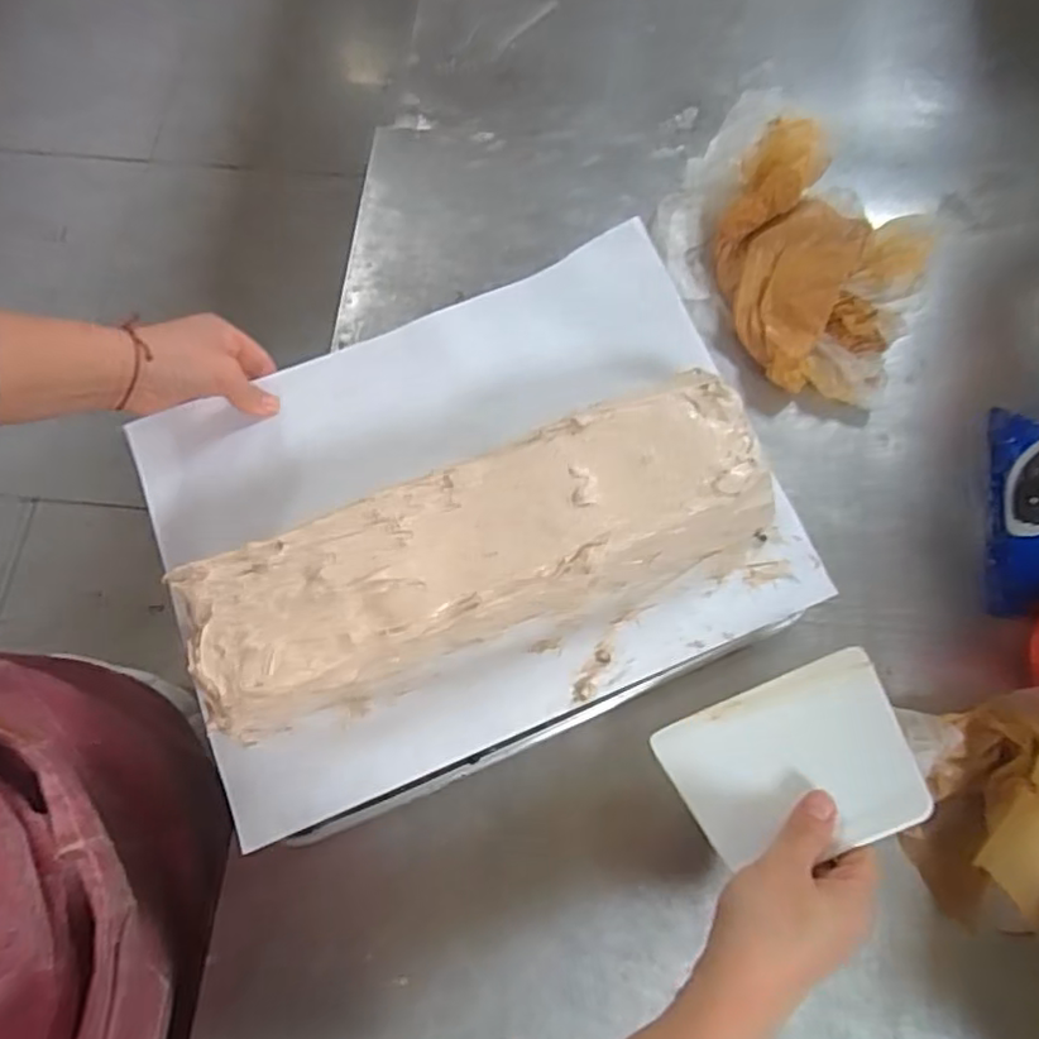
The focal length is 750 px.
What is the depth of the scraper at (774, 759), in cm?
40.7
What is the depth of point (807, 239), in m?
0.49
